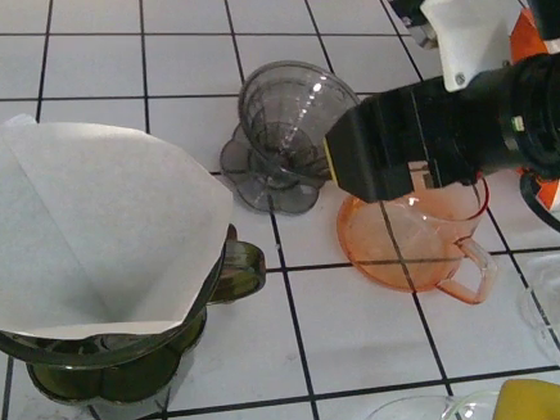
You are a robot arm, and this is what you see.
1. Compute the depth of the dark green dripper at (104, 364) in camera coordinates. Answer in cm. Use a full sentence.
From the viewpoint of this photo, the dark green dripper at (104, 364) is 17.1 centimeters away.
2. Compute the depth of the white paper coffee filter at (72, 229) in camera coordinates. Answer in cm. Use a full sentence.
From the viewpoint of this photo, the white paper coffee filter at (72, 229) is 22.0 centimeters away.
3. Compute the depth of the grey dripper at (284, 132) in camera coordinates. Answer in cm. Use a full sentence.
From the viewpoint of this photo, the grey dripper at (284, 132) is 43.6 centimeters away.
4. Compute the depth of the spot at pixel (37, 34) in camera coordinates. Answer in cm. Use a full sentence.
From the viewpoint of this photo, the spot at pixel (37, 34) is 51.6 centimeters away.
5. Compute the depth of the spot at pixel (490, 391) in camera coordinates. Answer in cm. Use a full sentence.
From the viewpoint of this photo, the spot at pixel (490, 391) is 36.9 centimeters away.
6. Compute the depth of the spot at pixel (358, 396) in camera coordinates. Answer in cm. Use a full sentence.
From the viewpoint of this photo, the spot at pixel (358, 396) is 35.3 centimeters away.
